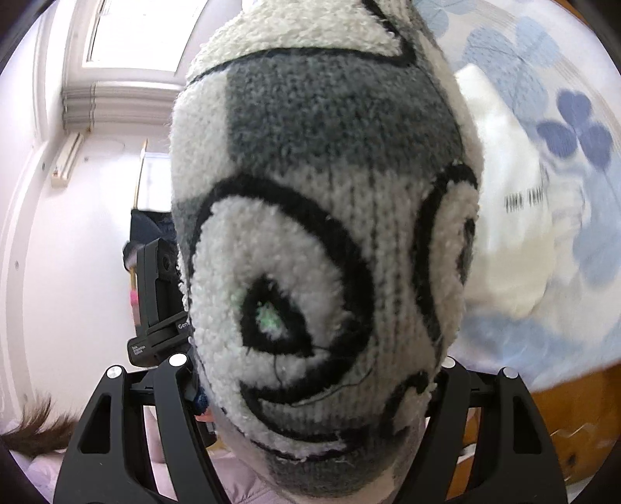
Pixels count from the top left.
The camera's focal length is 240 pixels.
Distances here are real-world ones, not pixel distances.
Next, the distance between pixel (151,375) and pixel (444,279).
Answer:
109 millimetres
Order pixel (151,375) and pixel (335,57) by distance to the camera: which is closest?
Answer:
pixel (335,57)
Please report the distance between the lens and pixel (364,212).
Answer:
42 millimetres
